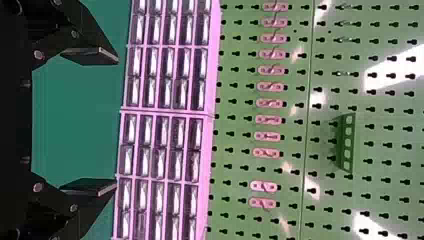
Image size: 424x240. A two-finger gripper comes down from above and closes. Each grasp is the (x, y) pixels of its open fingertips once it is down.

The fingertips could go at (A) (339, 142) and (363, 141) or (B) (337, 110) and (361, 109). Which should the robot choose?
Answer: A

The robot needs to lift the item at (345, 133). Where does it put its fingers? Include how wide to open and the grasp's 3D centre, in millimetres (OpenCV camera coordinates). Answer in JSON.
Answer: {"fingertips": [[337, 134], [364, 140]], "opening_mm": 70, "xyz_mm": [371, 42, 575]}

